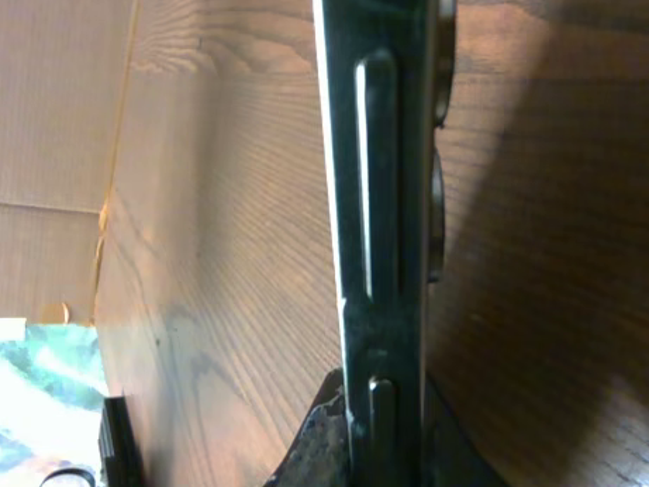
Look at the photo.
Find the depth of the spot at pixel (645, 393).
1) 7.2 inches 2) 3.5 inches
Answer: 2) 3.5 inches
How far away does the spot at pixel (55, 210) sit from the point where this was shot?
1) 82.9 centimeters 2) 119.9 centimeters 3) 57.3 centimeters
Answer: 1) 82.9 centimeters
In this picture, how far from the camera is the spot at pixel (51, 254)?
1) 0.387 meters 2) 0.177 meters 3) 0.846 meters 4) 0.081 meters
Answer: 3) 0.846 meters
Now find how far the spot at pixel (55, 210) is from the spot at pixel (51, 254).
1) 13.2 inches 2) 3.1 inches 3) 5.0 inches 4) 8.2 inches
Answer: 2) 3.1 inches
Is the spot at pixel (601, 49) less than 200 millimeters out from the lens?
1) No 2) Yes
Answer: 2) Yes
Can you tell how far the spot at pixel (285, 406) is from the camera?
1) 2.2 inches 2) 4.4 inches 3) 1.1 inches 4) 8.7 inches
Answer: 4) 8.7 inches
